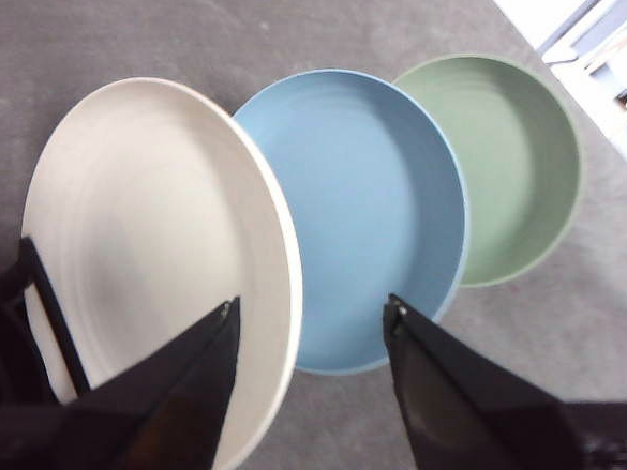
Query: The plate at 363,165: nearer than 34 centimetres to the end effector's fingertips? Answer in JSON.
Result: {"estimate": true}
